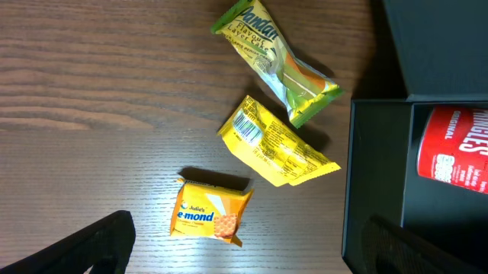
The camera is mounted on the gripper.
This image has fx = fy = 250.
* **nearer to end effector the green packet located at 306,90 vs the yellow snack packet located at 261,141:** the yellow snack packet
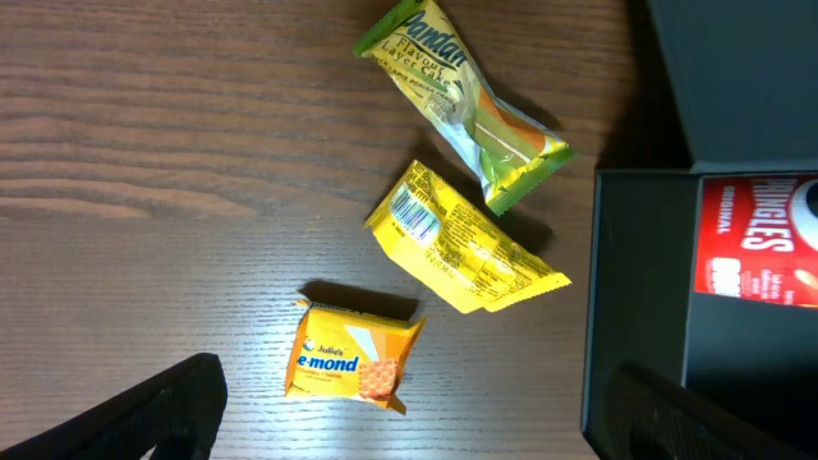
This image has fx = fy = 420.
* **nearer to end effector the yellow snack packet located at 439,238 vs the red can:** the yellow snack packet
